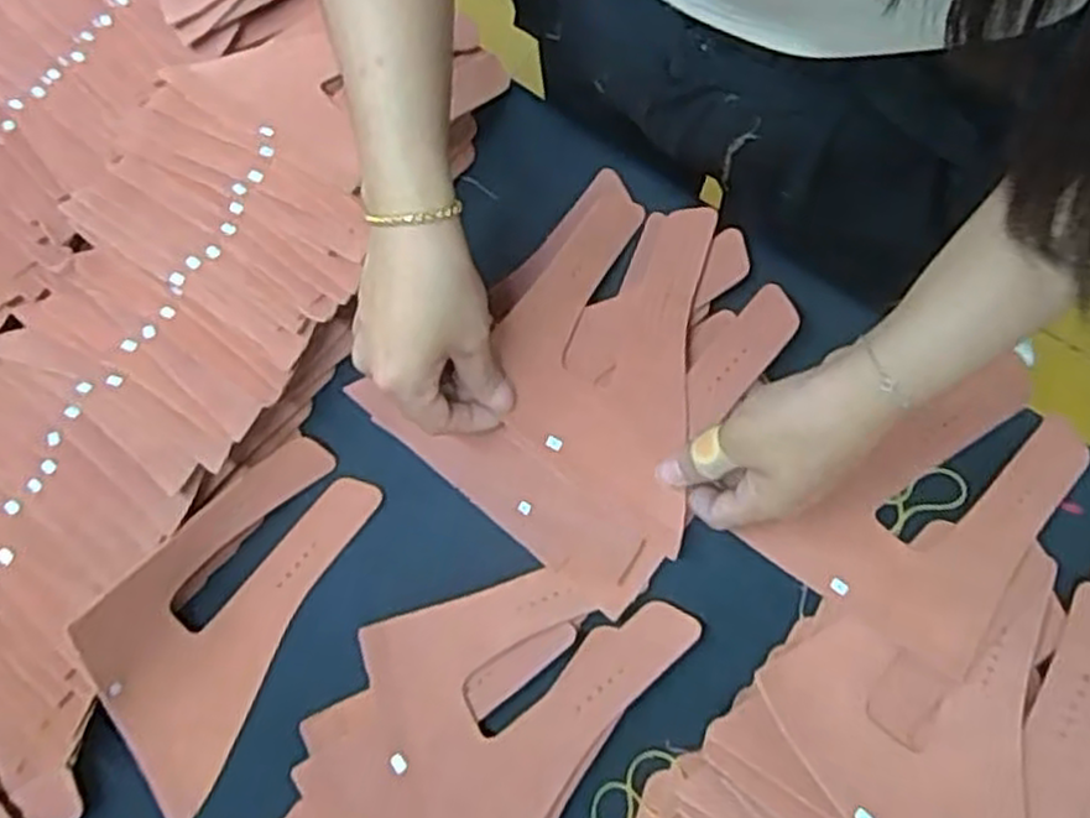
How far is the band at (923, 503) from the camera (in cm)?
48.0
